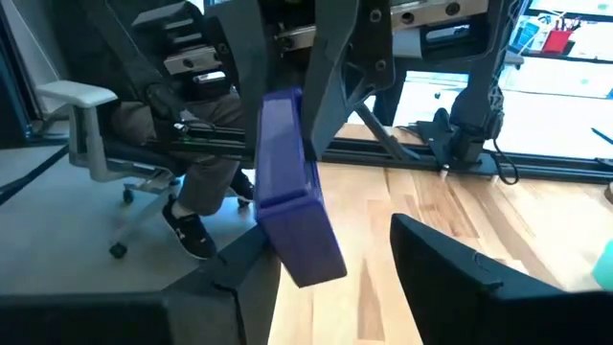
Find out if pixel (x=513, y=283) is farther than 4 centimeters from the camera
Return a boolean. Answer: True
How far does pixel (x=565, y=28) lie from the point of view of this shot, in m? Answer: Looks like 1.993 meters.
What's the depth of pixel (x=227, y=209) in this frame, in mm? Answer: Looks like 1634 millimeters.
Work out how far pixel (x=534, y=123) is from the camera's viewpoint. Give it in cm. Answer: Roughly 249.2 centimeters from the viewpoint.
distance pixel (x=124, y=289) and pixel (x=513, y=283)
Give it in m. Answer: 1.501 meters
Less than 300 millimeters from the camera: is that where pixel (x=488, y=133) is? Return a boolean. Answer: False
